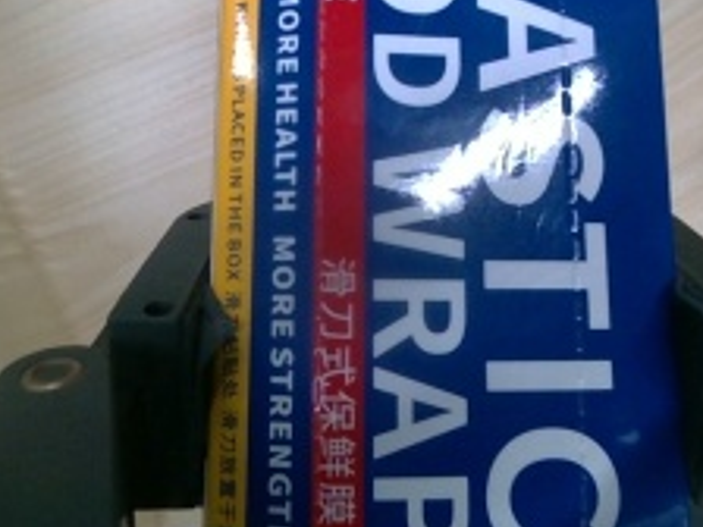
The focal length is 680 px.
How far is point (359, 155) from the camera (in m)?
0.08
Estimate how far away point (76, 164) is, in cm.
30.4
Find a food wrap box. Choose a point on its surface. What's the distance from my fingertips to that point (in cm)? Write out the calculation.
Where the fingertips would meet: pixel (409, 249), depth ≈ 11.4 cm
Food wrap box: pixel (447, 437), depth ≈ 7.7 cm
Forward = object depth - fingertip depth = 7.7 - 11.4 = -3.7 cm
Right of the fingertips ≈ 0.1 cm
Down from the fingertips ≈ 1.9 cm
Total distance = √(forward² + right² + down²) = √((-3.7)² + 0.1² + 1.9²) = 4.2 cm
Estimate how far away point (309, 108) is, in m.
0.08
